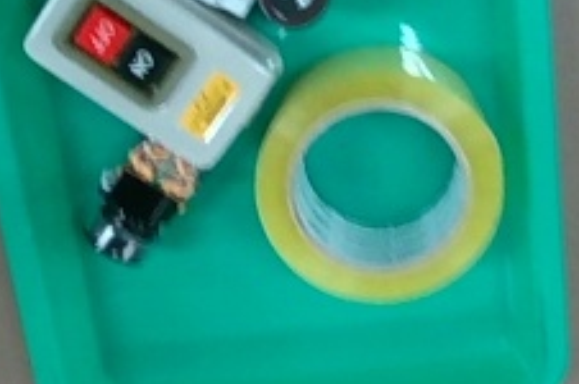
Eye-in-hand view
The true width of the yellow tape roll is 109 mm.
In this image, the depth of the green tray is roughly 518 mm.
